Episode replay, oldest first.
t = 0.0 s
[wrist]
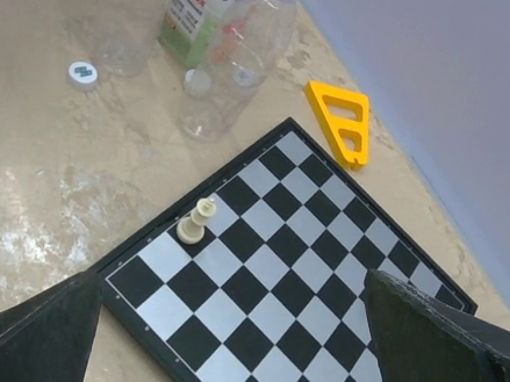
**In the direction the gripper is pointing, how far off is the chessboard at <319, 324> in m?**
0.13 m

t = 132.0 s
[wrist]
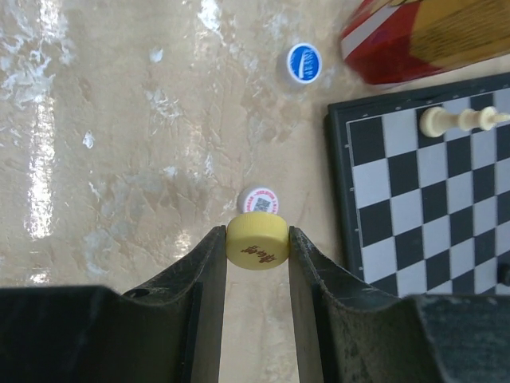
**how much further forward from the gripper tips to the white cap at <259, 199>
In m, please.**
0.07 m

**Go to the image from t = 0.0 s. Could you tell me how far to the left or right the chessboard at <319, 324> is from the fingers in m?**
right: 0.08 m

